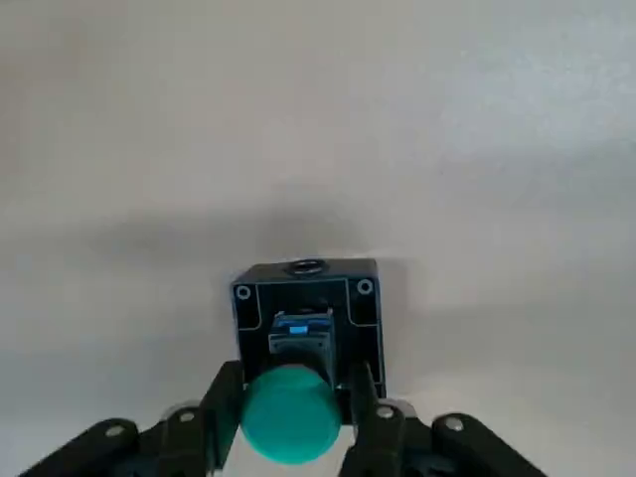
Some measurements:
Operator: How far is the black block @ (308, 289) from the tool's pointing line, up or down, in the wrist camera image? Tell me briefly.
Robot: Moving 0.029 meters up aligns it.
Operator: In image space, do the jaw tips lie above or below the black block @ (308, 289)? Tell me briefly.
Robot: In the image, the jaw tips are below the black block @ (308, 289).
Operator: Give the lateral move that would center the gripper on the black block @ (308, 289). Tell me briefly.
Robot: Something like 0.003 meters right.
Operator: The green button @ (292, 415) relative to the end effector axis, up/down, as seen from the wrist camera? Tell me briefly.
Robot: 0.003 meters down.
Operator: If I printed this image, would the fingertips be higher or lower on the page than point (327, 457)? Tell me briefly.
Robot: The fingertips are higher in the image.
